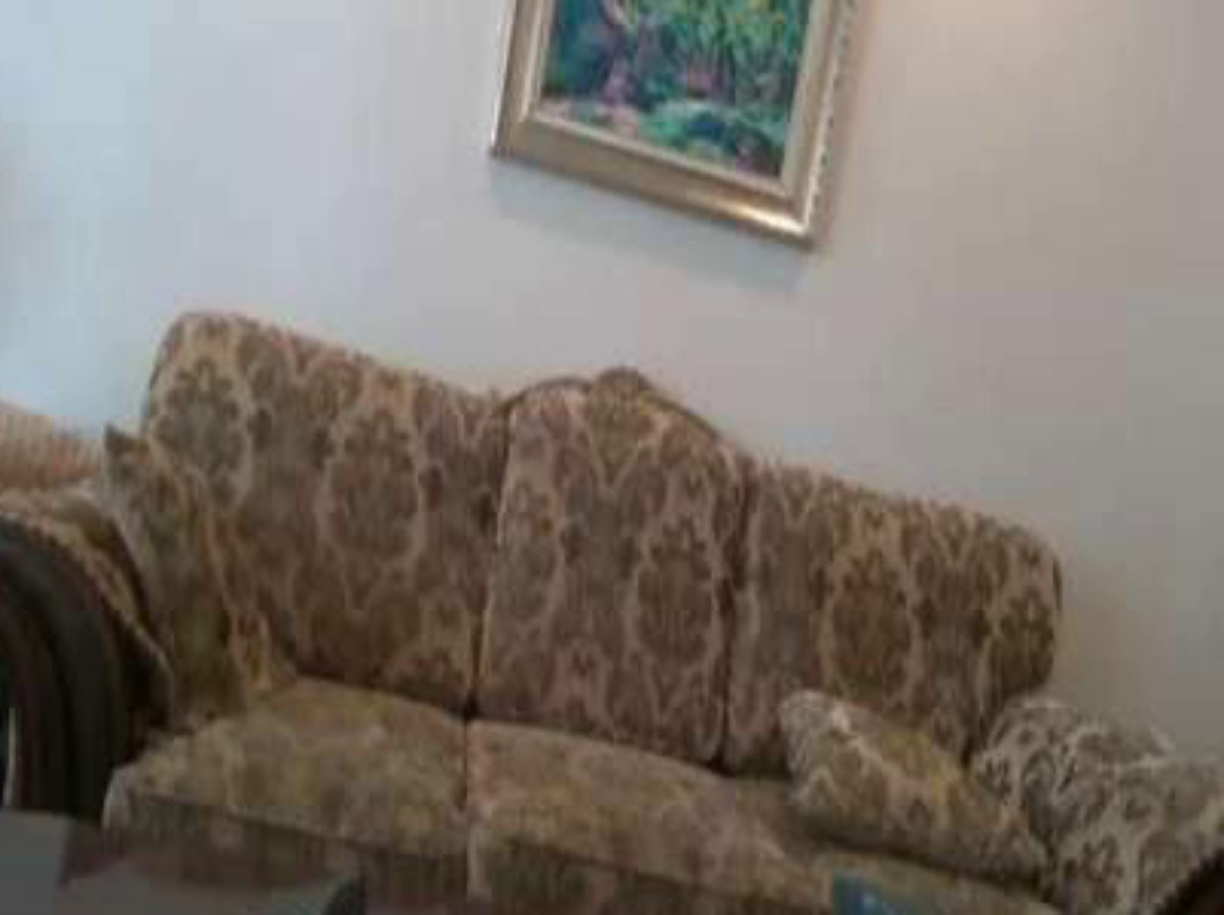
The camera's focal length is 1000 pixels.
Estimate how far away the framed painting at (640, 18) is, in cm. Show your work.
Real size ≈ 78.7 cm
Endpoints: (516, 0), (848, 50)
Size in the image = √((848 − 516)² + (50 − 0)²) = 336 px
Distance = focal length × real size ÷ size in the image = 1000 × 78.7 ÷ 336 = 234.2 cm
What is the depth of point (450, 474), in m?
2.08
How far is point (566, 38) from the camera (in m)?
2.30
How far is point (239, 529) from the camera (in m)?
1.98
